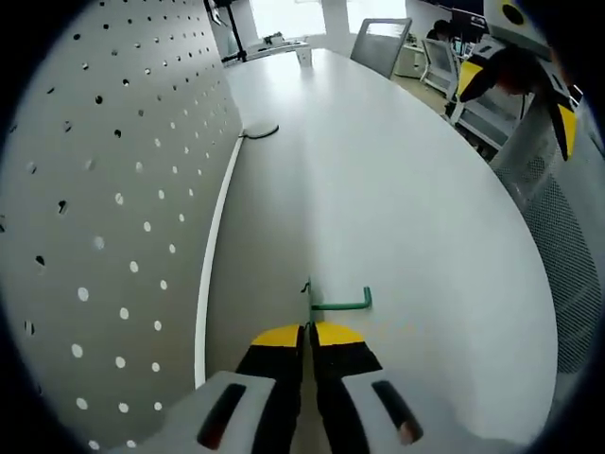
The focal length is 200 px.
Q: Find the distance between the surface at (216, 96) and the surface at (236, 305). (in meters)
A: 0.228 metres
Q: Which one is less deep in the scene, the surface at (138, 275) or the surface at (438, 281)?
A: the surface at (138, 275)
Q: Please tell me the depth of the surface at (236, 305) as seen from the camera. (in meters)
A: 0.137 metres
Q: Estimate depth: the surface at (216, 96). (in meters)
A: 0.181 metres
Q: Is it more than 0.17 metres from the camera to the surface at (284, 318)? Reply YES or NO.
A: NO
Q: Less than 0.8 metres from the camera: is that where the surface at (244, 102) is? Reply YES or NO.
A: YES
